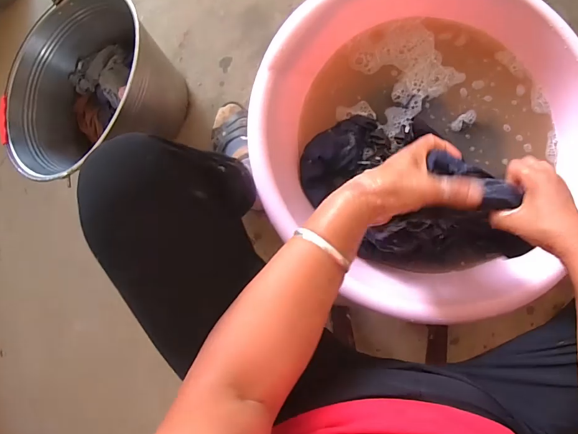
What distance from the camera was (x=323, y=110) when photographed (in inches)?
25.71

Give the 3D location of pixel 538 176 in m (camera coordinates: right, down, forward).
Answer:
(0.254, -0.046, 0.334)

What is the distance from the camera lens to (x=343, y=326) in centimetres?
68.4

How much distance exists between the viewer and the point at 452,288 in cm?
55.0

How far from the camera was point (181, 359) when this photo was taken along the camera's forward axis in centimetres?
35.2

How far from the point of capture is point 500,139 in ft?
1.966

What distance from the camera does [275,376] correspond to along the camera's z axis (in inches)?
11.88

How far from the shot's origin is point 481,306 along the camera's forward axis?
505mm

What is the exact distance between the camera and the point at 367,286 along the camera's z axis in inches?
21.75

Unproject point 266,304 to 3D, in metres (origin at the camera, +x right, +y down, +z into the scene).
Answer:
(-0.020, 0.071, 0.308)

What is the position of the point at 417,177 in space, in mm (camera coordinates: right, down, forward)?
(121, -38, 347)

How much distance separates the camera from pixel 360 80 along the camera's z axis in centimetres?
64.3
